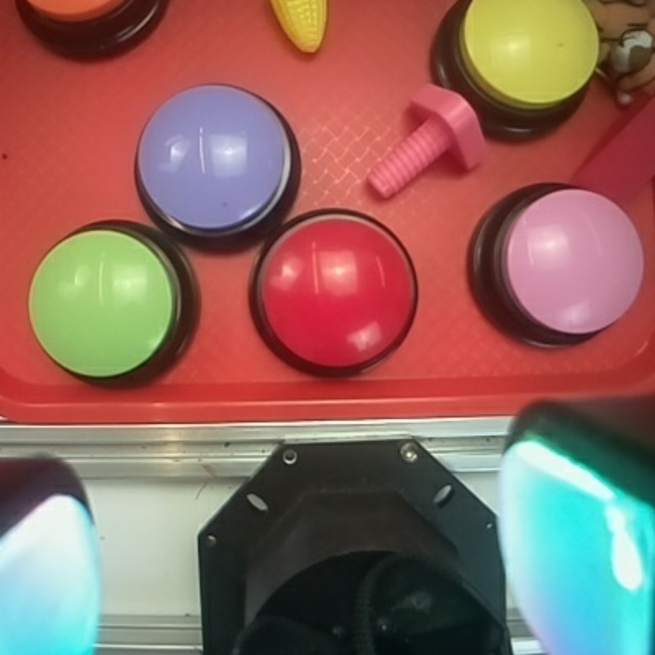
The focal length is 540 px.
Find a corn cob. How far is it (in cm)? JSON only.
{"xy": [298, 4], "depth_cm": 27.6}
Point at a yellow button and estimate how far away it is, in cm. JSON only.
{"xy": [528, 40], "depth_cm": 26.3}
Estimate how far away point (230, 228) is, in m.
0.273
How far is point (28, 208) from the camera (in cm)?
29.9
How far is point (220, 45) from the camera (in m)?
0.299
